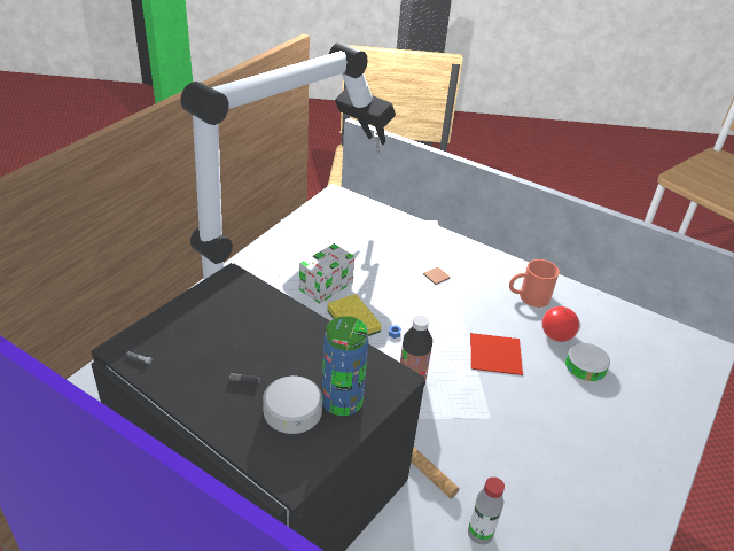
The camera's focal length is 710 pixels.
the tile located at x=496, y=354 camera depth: 1.53m
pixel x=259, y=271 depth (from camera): 1.69m
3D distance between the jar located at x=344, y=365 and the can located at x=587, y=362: 0.71m
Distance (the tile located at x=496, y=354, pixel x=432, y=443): 0.28m
